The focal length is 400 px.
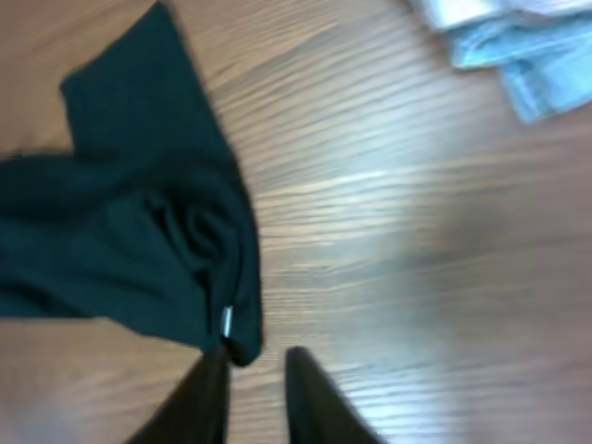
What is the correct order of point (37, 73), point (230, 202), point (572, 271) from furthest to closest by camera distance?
point (37, 73), point (230, 202), point (572, 271)

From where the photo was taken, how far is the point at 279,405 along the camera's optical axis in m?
0.386

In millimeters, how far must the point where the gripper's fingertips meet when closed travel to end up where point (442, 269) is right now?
268

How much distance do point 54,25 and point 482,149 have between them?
17.02 inches

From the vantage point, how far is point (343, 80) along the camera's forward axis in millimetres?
331

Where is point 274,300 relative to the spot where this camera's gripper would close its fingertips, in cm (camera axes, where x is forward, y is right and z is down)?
(27.8, -1.1, 3.8)

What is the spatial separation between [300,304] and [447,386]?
0.137 meters

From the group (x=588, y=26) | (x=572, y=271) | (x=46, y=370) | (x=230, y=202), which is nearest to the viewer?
(x=588, y=26)

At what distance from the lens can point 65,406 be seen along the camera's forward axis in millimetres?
466

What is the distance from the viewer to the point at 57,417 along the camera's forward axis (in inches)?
18.60

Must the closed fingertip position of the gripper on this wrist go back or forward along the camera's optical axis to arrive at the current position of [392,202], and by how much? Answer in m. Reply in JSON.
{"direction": "forward", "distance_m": 0.239}

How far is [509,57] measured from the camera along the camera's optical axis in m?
0.279

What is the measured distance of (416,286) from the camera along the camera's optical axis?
33.8cm

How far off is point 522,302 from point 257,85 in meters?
0.275

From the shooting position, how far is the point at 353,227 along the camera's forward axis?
345 millimetres

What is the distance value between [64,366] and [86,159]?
255 mm

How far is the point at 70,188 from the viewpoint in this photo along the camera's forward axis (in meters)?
0.413

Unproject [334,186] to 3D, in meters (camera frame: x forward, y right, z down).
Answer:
(0.344, 0.032, -0.030)

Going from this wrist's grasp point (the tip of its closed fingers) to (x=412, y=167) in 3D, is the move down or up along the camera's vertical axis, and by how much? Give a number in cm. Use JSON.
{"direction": "up", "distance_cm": 7.8}

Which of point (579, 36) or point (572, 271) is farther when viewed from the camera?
point (572, 271)

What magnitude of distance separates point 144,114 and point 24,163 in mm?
176

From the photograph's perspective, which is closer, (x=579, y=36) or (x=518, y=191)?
(x=579, y=36)

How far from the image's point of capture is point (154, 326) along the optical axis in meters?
0.406

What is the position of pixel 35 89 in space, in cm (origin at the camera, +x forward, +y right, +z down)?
(41.5, -29.1, -14.8)

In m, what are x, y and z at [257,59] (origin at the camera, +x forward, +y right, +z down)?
(0.346, -0.034, -0.142)

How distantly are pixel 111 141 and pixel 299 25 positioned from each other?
0.710ft

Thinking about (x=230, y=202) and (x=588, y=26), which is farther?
(x=230, y=202)
